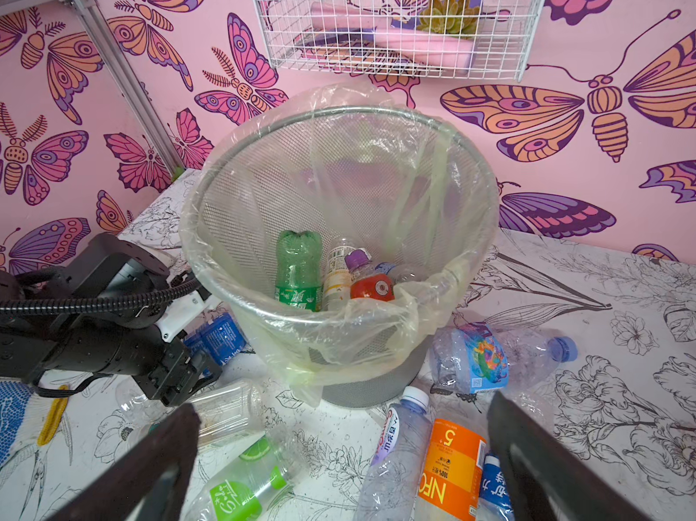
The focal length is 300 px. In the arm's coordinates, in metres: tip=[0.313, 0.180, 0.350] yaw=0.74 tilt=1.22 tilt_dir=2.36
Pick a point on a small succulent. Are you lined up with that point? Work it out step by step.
Small succulent: at (448, 11)
Going straight down, the gripper lands at: (381, 516)
Gap right in the image: about 0.102 m
Gap up in the image: about 0.330 m
Image right, in the arm's axes = (cos(yaw), sin(yaw)) = (cos(0.74), sin(0.74)) = (0.738, 0.674)
Image up, in the arm's axes = (-sin(yaw), cos(yaw)) = (-0.674, 0.738)
Move = gap right * image right + gap up * image up = 0.102 * (0.738, 0.674) + 0.330 * (-0.674, 0.738) = (-0.147, 0.312) m
Target = tip + move = (0.313, 0.180) + (-0.147, 0.312) = (0.166, 0.492) m
Distance to move = sqrt((-0.147)^2 + 0.312^2) = 0.345 m
Lined up (within 0.02 m)? 0.345 >= 0.02, so no
